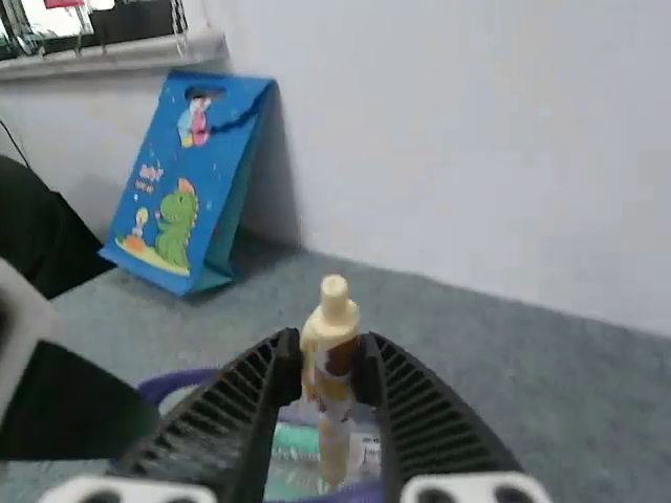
camera depth of the pale yellow pen at column 332, row 314 - 11.2cm
the blue paper bag at column 198, row 177 camera range - 54.9cm
the blue paper bag at column 198, row 177 overall length - 26.5cm
